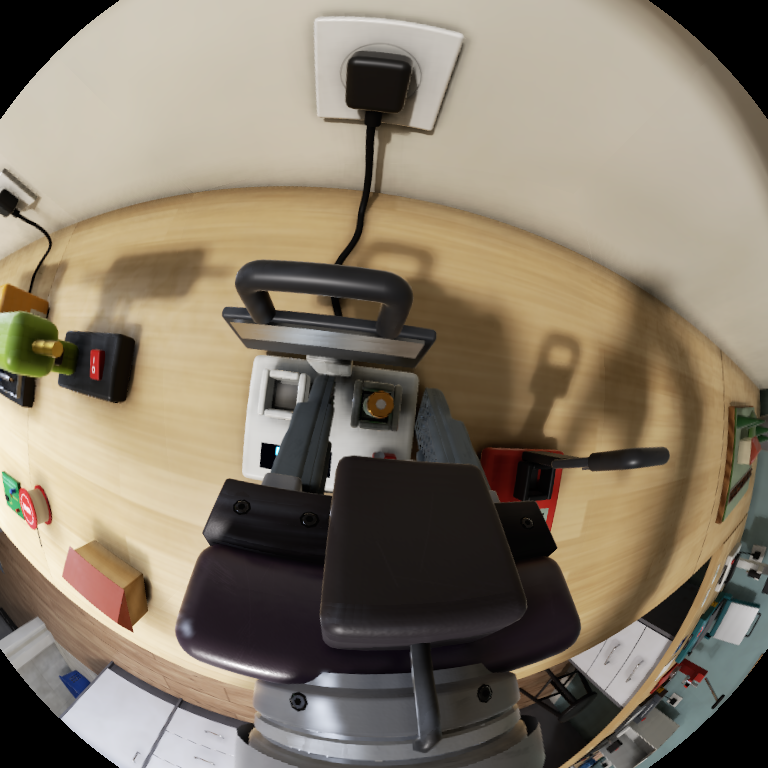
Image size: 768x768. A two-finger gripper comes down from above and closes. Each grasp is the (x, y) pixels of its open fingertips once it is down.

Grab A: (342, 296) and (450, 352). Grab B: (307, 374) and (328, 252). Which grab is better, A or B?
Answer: B

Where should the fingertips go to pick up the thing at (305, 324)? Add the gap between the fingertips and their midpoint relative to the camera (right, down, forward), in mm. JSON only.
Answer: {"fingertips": [[307, 255], [359, 376]], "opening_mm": 55, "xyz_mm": [-20, -28, 105]}

